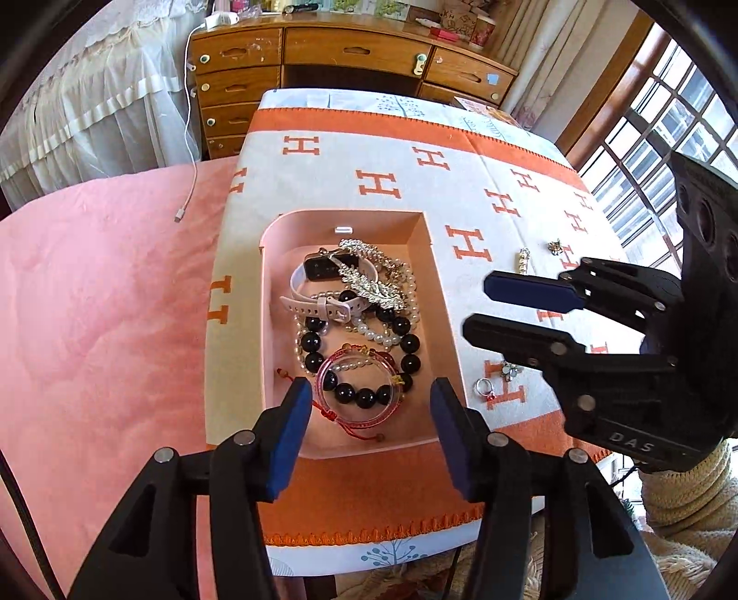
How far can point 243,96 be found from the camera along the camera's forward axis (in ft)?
2.46

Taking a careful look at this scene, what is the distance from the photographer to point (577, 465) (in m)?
0.06

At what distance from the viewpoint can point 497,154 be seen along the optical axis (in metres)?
0.39

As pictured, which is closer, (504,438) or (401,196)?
(504,438)

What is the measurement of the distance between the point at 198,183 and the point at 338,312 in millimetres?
442

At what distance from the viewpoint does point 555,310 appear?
0.444ft

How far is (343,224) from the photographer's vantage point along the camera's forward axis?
229 millimetres

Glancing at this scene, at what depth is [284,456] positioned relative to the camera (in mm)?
76

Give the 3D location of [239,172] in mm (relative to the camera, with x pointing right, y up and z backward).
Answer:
(-149, 163, -276)

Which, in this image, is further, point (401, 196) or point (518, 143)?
point (518, 143)

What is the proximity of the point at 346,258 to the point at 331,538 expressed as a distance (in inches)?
8.55

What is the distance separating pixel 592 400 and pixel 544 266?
0.926 feet

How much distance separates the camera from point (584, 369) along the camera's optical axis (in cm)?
8.5

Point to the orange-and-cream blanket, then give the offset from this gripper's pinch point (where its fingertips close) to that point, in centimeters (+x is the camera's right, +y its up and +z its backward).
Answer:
(383, 184), offset (1.8, 18.2, -17.1)

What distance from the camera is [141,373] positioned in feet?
0.95

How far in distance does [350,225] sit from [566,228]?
353 mm

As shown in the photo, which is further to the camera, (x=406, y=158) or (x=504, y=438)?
(x=406, y=158)

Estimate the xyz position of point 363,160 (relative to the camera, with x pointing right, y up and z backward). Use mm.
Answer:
(-5, 190, -316)
